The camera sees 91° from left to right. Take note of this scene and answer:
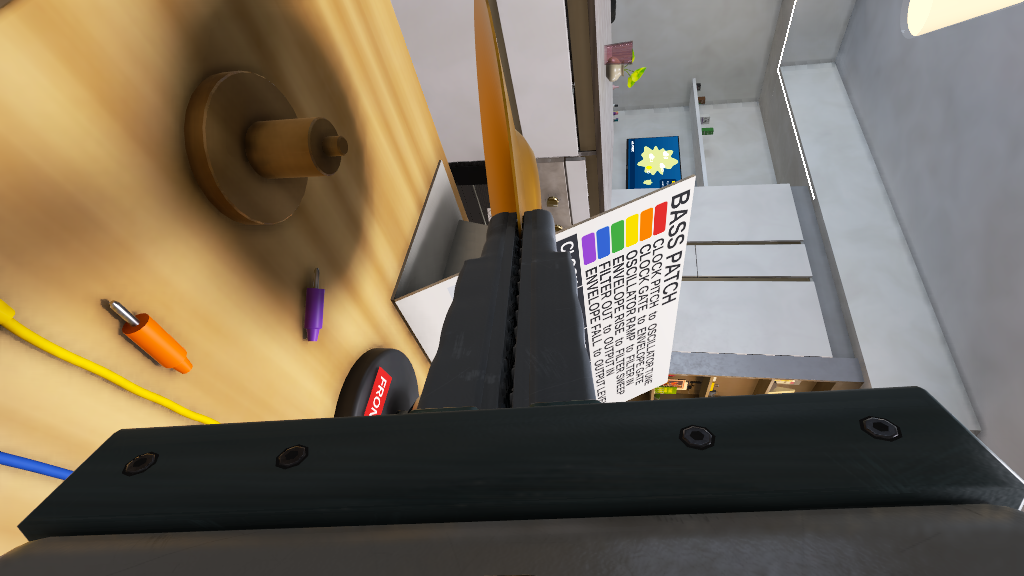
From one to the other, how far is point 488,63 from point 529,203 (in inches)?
3.51

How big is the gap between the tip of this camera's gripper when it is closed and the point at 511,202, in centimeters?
11.1

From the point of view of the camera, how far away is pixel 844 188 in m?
3.942

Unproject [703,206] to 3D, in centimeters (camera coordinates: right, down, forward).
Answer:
(157.7, -67.1, 418.1)

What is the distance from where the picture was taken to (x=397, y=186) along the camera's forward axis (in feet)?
1.511

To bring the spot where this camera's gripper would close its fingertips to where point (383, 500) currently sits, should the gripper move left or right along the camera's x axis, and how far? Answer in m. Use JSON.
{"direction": "left", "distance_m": 0.021}

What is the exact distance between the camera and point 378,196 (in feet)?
1.397

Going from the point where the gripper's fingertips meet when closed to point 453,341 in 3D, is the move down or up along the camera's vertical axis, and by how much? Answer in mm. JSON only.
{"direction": "down", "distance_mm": 33}

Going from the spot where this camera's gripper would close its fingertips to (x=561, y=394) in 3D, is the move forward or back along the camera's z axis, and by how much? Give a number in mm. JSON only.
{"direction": "back", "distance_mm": 110}

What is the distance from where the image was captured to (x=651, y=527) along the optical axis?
58 millimetres

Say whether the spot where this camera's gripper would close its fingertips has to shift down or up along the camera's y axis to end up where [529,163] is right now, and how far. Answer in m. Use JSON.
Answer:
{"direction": "up", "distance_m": 0.042}

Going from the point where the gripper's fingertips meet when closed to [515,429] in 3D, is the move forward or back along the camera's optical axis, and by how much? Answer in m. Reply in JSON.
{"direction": "back", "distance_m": 0.132}

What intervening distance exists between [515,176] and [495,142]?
0.154 metres

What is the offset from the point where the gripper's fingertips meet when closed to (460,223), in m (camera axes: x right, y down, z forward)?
(-0.067, -0.058, 0.406)

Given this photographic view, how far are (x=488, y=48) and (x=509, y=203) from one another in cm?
9.1

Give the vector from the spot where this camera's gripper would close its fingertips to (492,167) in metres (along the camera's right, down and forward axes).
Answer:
(-0.018, -0.063, 0.142)

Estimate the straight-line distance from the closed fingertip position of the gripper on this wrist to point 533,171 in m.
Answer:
0.061

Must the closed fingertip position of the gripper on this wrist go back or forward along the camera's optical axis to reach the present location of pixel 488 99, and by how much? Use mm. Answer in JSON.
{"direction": "forward", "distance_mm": 106}

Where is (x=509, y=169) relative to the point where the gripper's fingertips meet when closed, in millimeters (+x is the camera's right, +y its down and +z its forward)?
(-6, -51, 99)

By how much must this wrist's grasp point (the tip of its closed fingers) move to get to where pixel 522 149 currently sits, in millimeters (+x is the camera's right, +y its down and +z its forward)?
(0, -49, 45)
